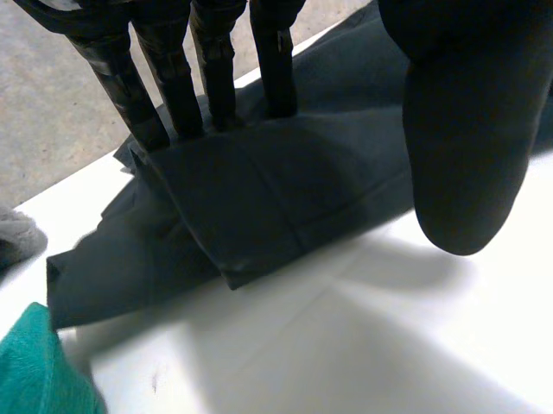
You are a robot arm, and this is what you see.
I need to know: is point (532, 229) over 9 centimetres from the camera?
Yes.
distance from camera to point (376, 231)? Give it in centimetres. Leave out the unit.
13.6
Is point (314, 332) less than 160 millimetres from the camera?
Yes.
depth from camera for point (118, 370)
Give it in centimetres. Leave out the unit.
13.2
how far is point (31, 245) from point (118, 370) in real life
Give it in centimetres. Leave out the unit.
18.7
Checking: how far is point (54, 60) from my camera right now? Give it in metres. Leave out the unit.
0.495
